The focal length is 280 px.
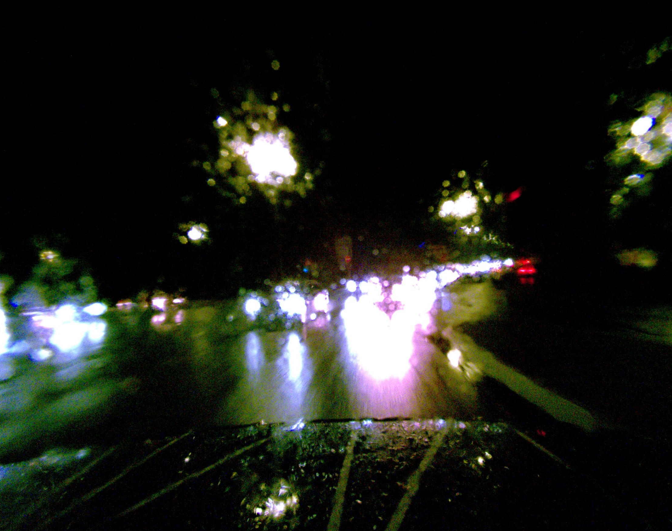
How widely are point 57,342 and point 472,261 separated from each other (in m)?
37.6

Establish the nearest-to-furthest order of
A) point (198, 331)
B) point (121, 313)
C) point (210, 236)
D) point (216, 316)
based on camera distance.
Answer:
point (198, 331) → point (216, 316) → point (121, 313) → point (210, 236)

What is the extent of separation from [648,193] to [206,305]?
122 ft

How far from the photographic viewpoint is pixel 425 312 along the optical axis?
1127 cm

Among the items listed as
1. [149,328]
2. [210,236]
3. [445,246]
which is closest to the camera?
[149,328]

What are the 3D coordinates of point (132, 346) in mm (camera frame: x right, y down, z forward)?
(-5546, 2256, 8040)

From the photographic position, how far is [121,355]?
277 inches

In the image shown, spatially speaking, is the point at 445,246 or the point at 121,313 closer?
the point at 121,313

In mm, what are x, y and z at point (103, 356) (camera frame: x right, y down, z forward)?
(-5512, 2197, 7047)

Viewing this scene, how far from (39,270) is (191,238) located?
45.0 m

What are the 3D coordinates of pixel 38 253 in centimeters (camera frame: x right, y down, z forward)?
(-5508, -201, 5700)

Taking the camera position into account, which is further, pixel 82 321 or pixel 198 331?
pixel 82 321

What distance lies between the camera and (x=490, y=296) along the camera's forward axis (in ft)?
51.1

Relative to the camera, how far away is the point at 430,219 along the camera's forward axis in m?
26.7

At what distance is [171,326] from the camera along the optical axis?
38.9 feet

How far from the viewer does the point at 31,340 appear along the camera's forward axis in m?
10.9

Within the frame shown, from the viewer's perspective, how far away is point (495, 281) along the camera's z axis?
665 centimetres

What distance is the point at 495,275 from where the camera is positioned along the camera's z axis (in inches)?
260

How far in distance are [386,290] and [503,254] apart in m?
7.88

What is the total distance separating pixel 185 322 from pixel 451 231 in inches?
909

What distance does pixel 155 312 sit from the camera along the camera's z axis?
19.5 m

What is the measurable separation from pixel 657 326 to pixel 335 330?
8485mm

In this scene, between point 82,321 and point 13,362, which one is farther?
point 82,321
